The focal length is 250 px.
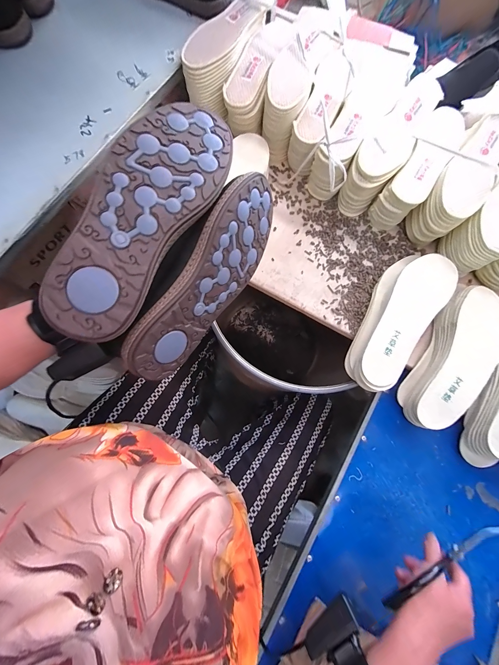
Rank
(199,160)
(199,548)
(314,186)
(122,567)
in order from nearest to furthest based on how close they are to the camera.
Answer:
(122,567)
(199,548)
(199,160)
(314,186)

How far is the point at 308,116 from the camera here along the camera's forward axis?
1.479 ft

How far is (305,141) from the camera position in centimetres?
44.2

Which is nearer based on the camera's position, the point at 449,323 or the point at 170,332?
the point at 170,332

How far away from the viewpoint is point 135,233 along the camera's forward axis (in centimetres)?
23.4

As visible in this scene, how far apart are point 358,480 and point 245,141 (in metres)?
0.633

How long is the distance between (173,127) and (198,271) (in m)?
0.144

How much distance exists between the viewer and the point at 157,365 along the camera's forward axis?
10.71 inches

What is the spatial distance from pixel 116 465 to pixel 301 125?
1.912 ft

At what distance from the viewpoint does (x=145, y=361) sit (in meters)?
0.257

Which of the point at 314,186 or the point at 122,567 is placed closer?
the point at 122,567

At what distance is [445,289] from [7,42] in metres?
0.856

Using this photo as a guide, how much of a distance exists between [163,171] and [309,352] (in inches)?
35.56

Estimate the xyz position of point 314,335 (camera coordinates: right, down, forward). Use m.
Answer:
(0.276, 0.013, 1.066)

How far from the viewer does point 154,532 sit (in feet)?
0.654

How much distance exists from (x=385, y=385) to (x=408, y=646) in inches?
11.10

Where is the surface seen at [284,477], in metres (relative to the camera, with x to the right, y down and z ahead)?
(0.062, 0.252, 0.436)

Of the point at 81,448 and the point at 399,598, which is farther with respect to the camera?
the point at 399,598

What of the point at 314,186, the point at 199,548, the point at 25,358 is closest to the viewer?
the point at 199,548

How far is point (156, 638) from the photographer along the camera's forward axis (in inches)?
6.45

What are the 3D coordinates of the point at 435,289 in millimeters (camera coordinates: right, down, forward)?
(306, -70, 412)

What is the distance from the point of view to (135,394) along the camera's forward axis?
437 millimetres

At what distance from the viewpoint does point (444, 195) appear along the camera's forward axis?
39.9 cm
